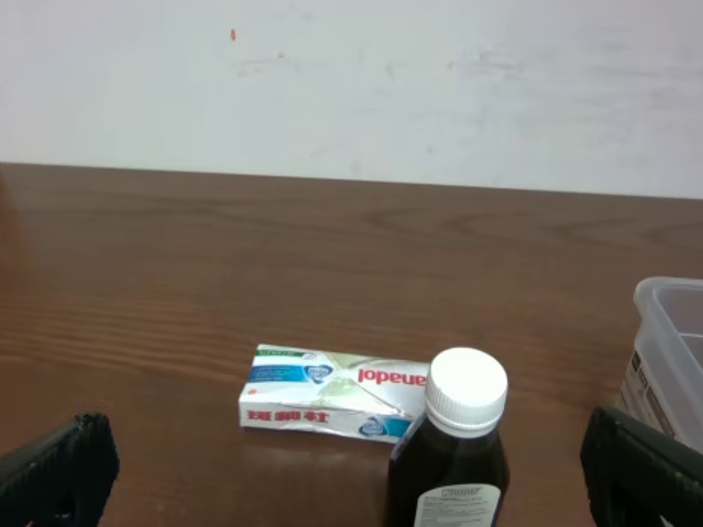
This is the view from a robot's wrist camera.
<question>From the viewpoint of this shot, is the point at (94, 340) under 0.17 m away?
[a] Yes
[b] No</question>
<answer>b</answer>
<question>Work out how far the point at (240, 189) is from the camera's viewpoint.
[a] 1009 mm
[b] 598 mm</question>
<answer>b</answer>
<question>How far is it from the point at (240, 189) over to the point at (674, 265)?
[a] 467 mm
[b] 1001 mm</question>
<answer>a</answer>
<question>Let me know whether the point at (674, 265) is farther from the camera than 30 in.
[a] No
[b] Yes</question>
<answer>a</answer>
